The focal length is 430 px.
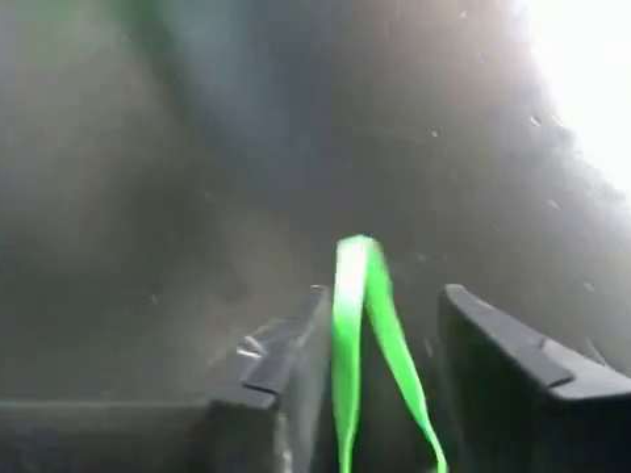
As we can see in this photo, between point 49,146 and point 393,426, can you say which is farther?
point 49,146

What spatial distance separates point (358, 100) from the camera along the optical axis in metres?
0.172

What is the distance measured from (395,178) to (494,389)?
0.306 feet

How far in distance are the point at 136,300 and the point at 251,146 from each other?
0.223 feet

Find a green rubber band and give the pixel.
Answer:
(354, 330)

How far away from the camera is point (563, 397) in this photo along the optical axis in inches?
2.14

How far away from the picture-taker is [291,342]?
0.241ft

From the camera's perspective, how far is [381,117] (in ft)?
0.548

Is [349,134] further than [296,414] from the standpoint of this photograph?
Yes

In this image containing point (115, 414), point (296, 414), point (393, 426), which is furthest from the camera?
point (393, 426)

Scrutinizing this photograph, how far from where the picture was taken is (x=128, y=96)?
0.607ft

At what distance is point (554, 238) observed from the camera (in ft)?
0.442

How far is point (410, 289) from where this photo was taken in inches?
5.16

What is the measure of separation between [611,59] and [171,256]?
193 mm

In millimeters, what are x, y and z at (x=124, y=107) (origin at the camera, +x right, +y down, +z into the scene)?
(-78, -53, 182)

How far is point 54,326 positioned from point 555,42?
0.220m

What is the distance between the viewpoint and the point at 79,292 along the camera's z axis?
14.2 cm

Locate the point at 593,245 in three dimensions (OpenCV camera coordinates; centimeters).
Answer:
(9.0, 0.3, 13.2)
